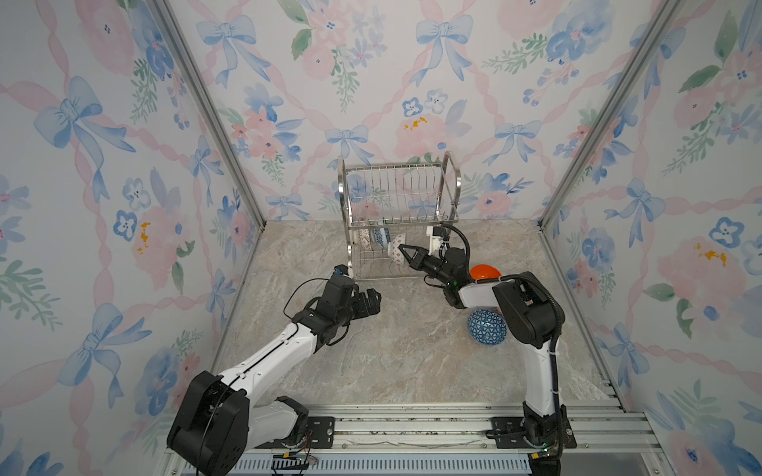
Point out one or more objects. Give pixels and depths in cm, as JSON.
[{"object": "maroon white pattern bowl", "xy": [364, 235], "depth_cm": 100.3}, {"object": "aluminium base rail", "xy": [366, 440], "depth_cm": 75.3}]
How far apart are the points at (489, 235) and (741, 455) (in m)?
0.821
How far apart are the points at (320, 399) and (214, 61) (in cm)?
96.1
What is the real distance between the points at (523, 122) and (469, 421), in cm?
90.1
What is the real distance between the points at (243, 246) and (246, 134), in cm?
41.4
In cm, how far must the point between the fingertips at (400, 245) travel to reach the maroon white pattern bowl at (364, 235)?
13.9
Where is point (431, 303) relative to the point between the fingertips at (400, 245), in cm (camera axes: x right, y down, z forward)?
10.8, 19.2, 5.0
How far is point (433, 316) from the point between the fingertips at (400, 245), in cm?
25.6
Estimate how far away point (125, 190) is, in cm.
59.6
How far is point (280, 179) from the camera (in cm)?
110.5
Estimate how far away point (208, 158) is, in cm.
91.5
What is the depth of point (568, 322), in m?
0.950
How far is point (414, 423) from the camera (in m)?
0.779
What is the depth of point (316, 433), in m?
0.754
